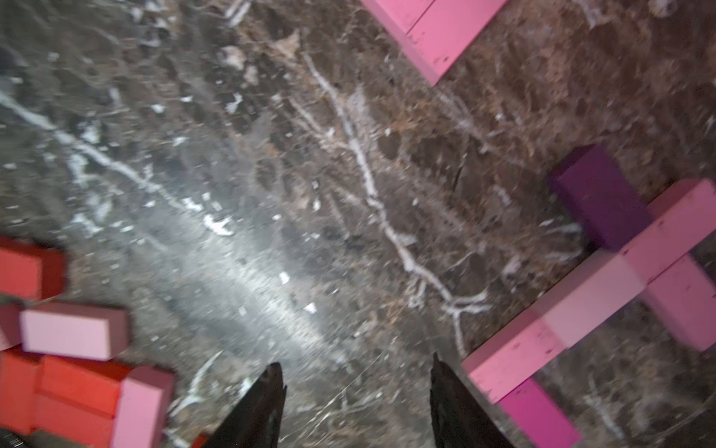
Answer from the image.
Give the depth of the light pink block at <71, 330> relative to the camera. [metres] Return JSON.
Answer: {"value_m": 0.175}
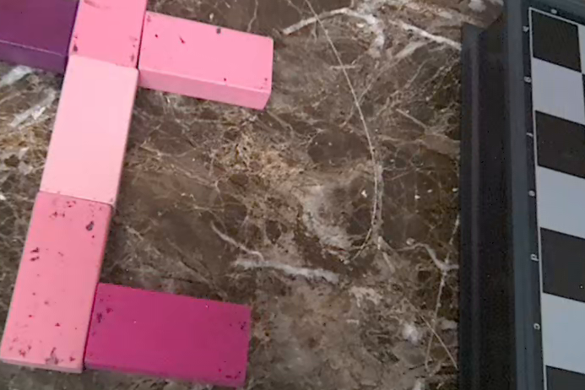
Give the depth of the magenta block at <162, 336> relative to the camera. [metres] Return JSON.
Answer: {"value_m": 0.214}
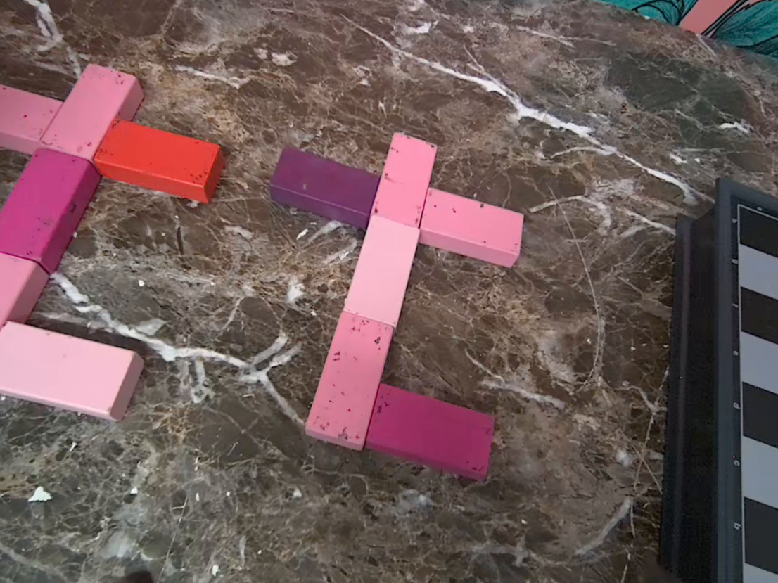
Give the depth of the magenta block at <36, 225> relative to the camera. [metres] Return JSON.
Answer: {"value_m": 0.238}
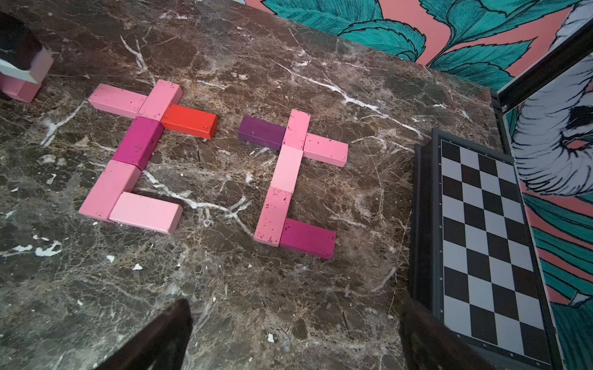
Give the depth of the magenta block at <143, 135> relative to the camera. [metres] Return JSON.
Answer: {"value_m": 0.247}
